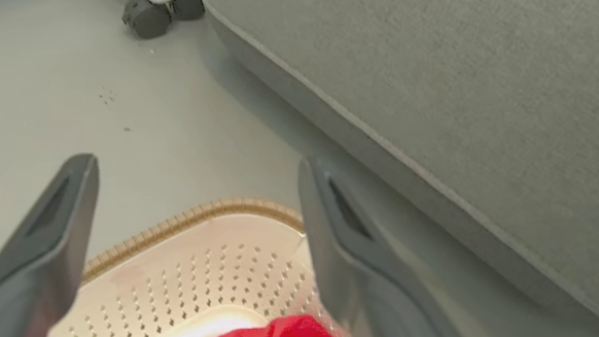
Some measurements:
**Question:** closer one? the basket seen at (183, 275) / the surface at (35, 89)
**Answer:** Of the basket seen at (183, 275) and the surface at (35, 89), nearest the camera position is the basket seen at (183, 275).

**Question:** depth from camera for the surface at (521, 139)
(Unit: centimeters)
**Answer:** From the viewpoint of this photo, the surface at (521, 139) is 38 cm away.

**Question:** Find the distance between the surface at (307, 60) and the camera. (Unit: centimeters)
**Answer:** In camera coordinates, the surface at (307, 60) has a depth of 48 cm.

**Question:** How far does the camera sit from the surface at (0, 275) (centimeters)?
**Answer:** The range from the camera to the surface at (0, 275) is 7 cm.

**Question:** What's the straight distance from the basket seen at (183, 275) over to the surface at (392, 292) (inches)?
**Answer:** The 3D distance between the basket seen at (183, 275) and the surface at (392, 292) comes to 13 in.

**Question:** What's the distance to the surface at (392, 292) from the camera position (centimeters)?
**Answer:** Measured from the camera, the surface at (392, 292) is 8 cm away.

